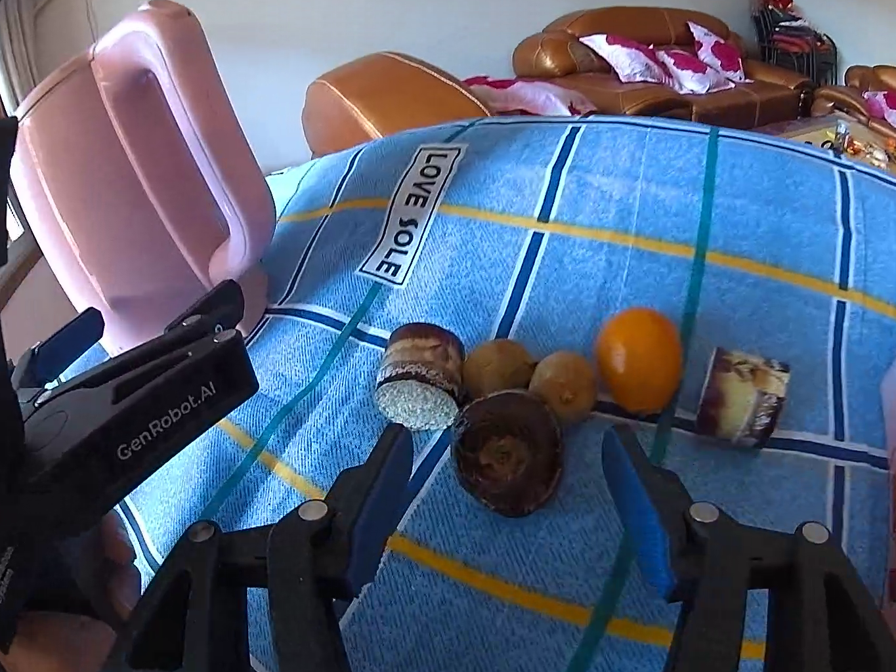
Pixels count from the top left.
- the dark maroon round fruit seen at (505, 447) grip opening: 3 cm
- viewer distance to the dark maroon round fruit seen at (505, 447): 12 cm
